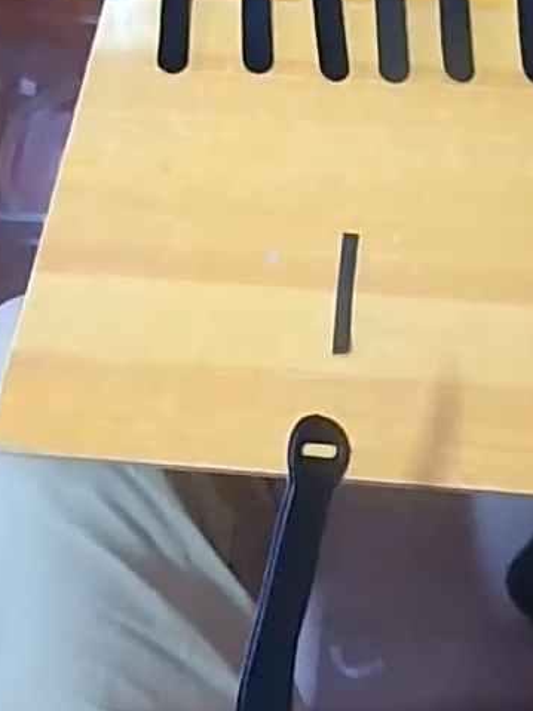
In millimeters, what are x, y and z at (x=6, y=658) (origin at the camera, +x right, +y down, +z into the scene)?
(-122, 139, 445)

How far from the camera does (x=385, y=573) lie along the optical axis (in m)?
0.91

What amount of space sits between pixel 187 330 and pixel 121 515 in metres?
0.10

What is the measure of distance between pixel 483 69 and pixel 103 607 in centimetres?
37.2

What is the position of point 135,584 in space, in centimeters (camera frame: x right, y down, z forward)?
(-6.7, 11.5, 47.7)

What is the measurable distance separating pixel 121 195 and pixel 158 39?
0.12 m

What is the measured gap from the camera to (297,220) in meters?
0.48

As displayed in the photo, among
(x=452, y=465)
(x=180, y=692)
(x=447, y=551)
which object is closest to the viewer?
(x=452, y=465)

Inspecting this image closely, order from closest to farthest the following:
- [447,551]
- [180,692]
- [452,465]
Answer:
[452,465] < [180,692] < [447,551]

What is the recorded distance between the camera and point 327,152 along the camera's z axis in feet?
1.60

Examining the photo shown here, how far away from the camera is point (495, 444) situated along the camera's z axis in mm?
426

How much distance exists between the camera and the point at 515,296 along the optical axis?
44.5cm

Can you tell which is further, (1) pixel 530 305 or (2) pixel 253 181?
(2) pixel 253 181

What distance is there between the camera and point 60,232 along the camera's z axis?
0.48 meters

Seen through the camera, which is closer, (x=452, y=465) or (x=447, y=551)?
(x=452, y=465)

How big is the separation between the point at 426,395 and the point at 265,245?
0.12 metres

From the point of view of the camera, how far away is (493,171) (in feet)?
1.54

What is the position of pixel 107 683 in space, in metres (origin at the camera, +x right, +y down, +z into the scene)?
(-0.076, 0.157, 0.459)

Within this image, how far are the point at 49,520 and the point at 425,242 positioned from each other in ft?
0.80

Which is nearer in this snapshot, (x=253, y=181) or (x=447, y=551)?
(x=253, y=181)

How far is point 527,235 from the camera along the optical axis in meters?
0.46

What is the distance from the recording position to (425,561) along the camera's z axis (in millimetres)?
907

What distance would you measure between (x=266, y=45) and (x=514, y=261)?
21.2 cm
